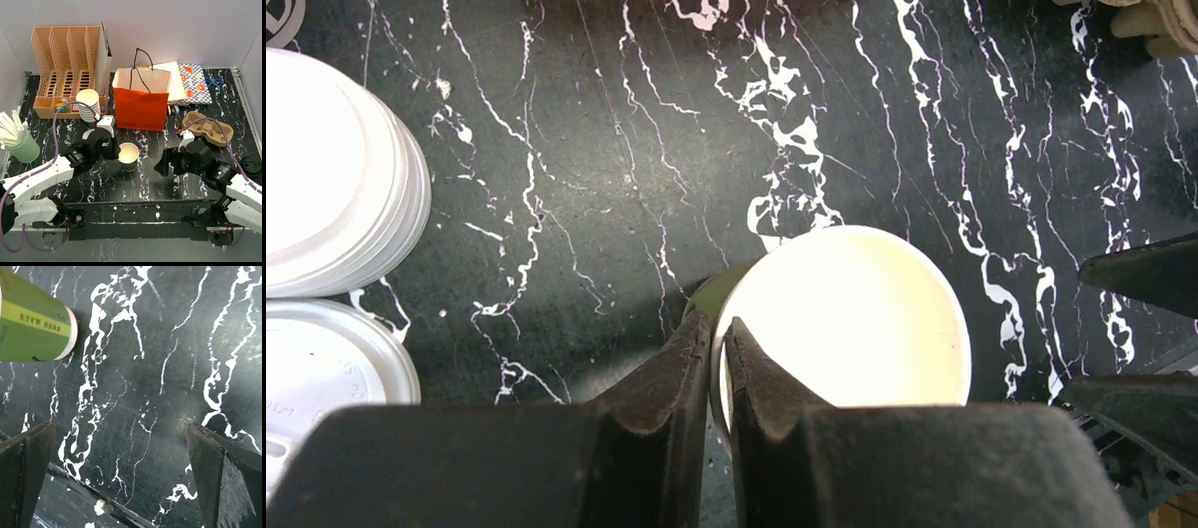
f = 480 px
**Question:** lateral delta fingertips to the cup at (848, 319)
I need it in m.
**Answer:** Relative to the jaws, the side-to-side position of the cup at (848, 319) is 0.047 m right.

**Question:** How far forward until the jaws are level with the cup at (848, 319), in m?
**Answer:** The along-axis distance from the fingertips to the cup at (848, 319) works out to 0.012 m.

